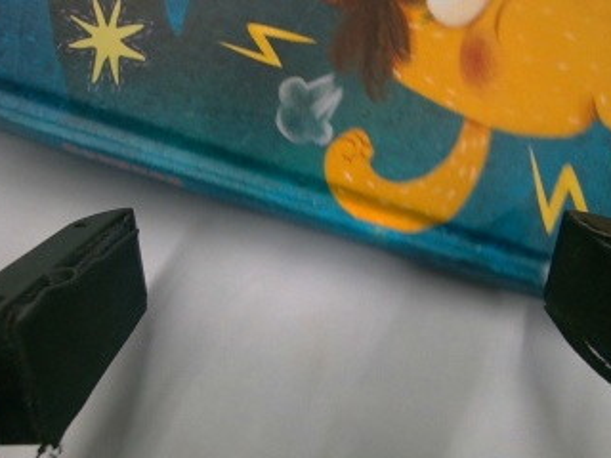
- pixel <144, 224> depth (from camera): 4.4 in
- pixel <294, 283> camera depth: 4.3 in
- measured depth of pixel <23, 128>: 3.7 in
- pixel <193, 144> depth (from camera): 3.6 in
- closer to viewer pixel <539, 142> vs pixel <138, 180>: pixel <539, 142>
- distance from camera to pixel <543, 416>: 3.9 in
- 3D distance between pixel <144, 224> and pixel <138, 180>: 0.5 in
